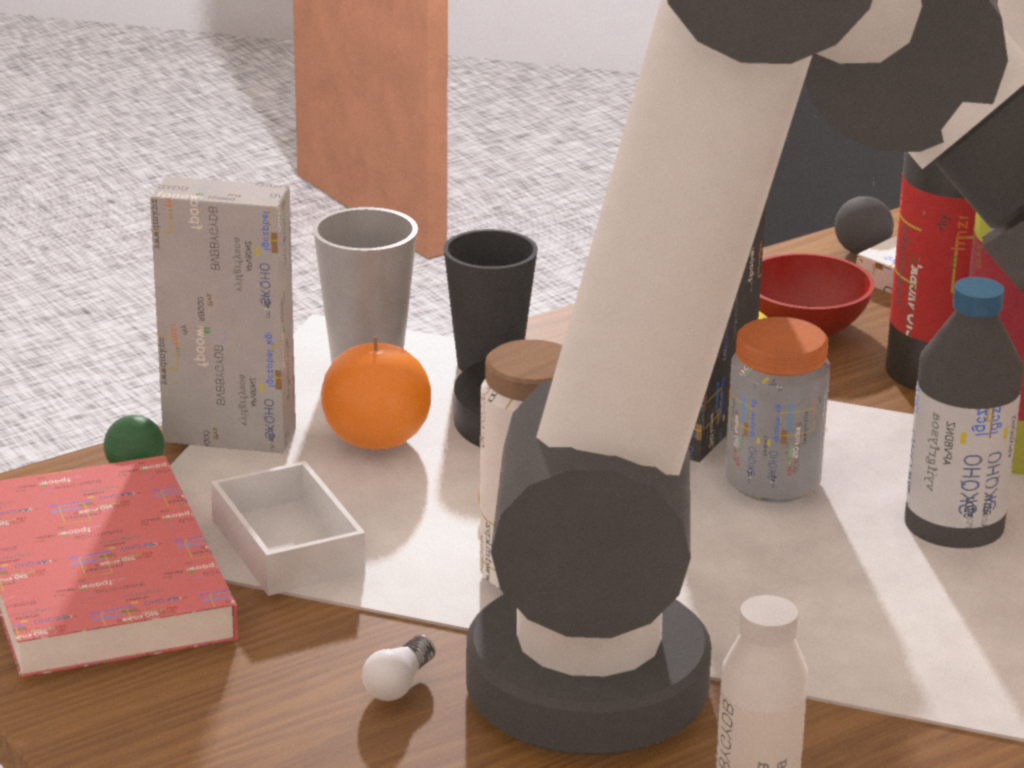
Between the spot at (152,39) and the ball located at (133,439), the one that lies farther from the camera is the spot at (152,39).
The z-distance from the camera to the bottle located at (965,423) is 162 cm.
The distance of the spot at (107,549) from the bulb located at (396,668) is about 22 cm.
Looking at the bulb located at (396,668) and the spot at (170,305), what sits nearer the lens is the bulb located at (396,668).
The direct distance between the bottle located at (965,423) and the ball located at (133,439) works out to 53 cm.
